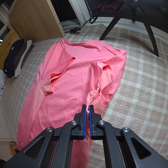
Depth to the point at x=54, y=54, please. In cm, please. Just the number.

28.6

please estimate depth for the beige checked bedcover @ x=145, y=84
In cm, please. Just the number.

16.4

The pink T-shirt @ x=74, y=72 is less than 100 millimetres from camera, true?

Nope.

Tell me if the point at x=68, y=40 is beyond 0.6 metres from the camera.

Nope.

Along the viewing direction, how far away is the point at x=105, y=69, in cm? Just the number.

19.0

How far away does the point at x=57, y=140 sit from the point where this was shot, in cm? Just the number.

6.3

